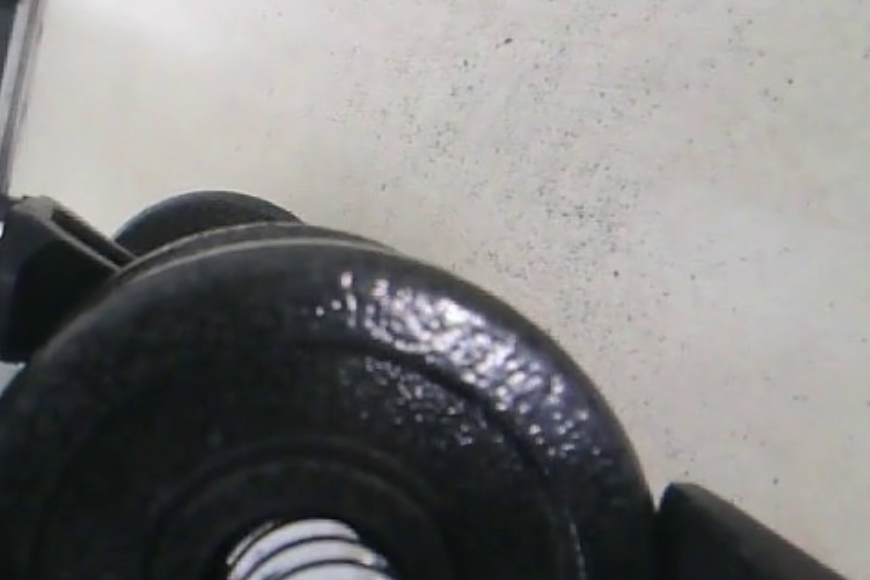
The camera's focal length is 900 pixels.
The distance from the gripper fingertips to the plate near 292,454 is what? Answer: My estimate: 0.019 metres.
